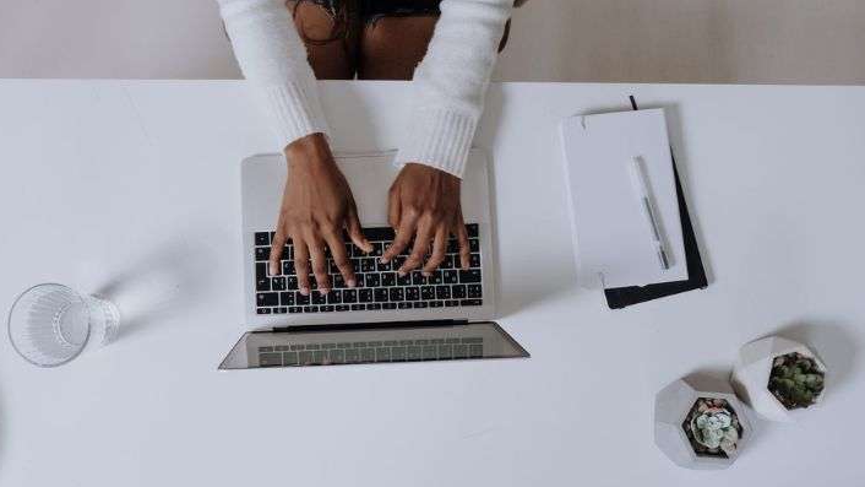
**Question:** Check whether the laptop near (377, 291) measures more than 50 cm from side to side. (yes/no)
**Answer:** no

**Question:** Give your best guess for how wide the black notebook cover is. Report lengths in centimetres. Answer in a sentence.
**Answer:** The estimated width of the black notebook cover is 12.0 cm.

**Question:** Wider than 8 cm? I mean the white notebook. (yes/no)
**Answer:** yes

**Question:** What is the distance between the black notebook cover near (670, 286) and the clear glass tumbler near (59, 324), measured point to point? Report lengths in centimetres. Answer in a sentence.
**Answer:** A string stretched from the black notebook cover near (670, 286) to the clear glass tumbler near (59, 324) would measure 73.7 cm.

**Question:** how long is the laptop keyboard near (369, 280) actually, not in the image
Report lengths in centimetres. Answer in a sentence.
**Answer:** The overall length of the laptop keyboard near (369, 280) works out to 26.3 cm.

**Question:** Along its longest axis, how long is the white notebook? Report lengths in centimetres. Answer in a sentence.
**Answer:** At full length, the white notebook measures close to 21.2 cm.

